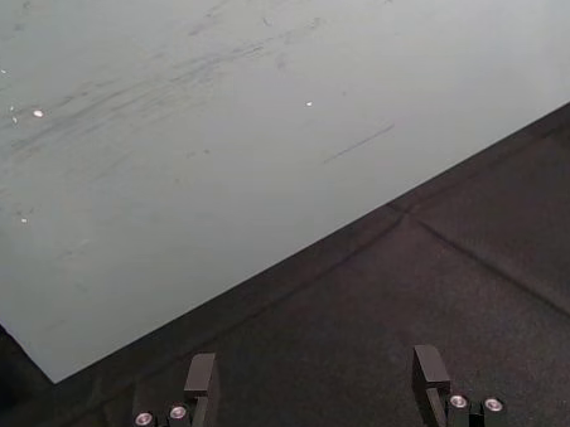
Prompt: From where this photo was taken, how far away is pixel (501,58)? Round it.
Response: The camera sees pixel (501,58) at a depth of 72cm.

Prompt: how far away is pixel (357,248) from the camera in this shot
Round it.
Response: Pixel (357,248) is at a depth of 54cm.

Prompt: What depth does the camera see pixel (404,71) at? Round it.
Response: From the viewpoint of this photo, pixel (404,71) is 68cm away.

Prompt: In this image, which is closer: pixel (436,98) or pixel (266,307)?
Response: Of pixel (436,98) and pixel (266,307), the lower depth value goes to pixel (266,307).

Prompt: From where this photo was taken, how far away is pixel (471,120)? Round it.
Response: Pixel (471,120) is at a depth of 74cm.

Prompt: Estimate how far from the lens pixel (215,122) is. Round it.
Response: The depth of pixel (215,122) is 64cm.

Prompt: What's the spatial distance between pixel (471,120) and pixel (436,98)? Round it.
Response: Pixel (471,120) and pixel (436,98) are 7cm apart.

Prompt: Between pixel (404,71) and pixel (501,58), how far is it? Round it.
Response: Between pixel (501,58) and pixel (404,71), the distance is 16cm.

